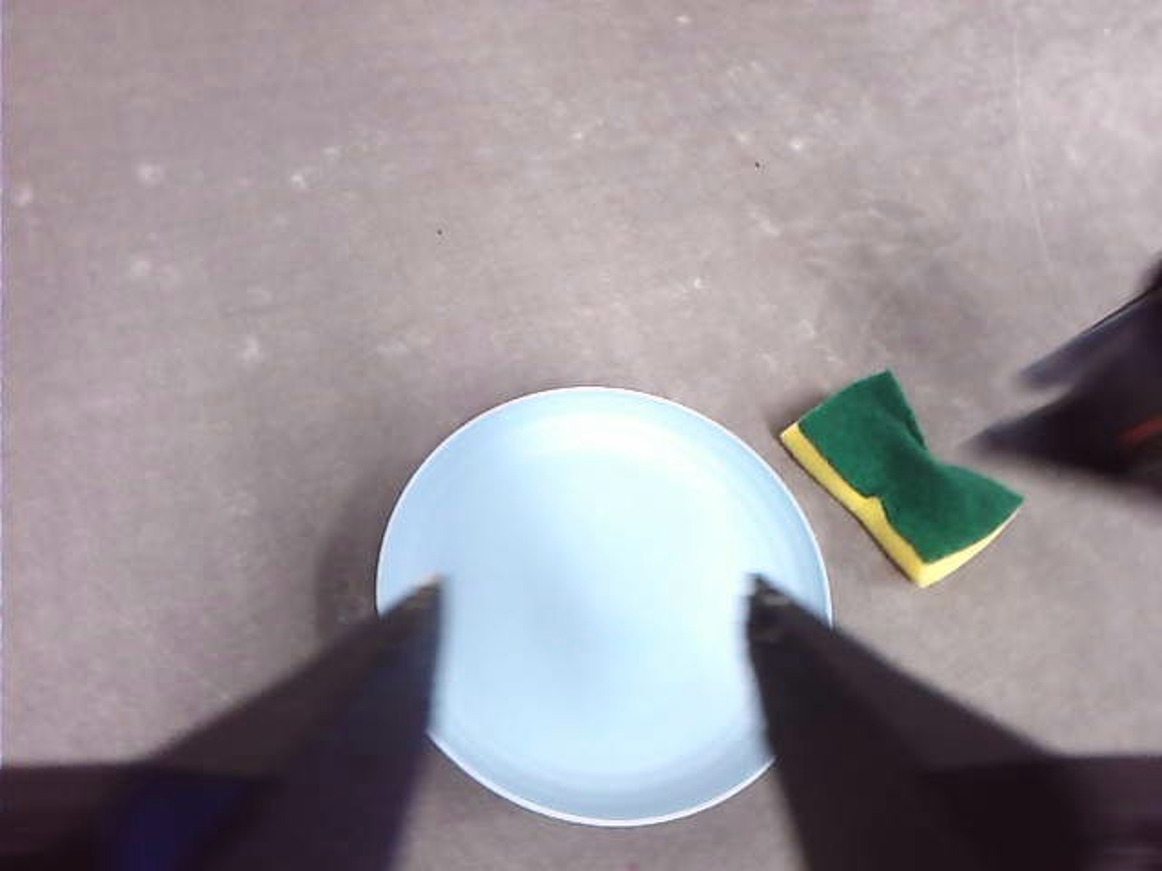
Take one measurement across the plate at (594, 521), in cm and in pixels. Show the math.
Real size ≈ 20.1 cm
Edges: (515, 801), (675, 405)
Size in pixels = √((675 - 515)² + (801 - 405)²) = 427 px
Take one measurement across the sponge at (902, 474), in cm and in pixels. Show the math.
Real size ≈ 10.2 cm
Edges: (827, 399), (978, 550)
Size in pixels = √((978 - 827)² + (550 - 399)²) = 214 px
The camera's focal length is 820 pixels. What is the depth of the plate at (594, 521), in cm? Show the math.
Depth = focal length × real size / size in pixels = 820 × 20.1 / 427 = 38.6 cm
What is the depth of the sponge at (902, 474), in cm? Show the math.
Depth = focal length × real size / size in pixels = 820 × 10.2 / 214 = 39.1 cm
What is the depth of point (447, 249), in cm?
48.6
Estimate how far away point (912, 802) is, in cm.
7.8
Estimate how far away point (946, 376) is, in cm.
49.4
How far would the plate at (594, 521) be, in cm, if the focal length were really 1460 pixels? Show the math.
Depth = focal length × real size / size in pixels = 1460 × 20.1 / 427 = 68.7 cm
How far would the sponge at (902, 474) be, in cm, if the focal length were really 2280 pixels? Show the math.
Depth = focal length × real size / size in pixels = 2280 × 10.2 / 214 = 108.7 cm
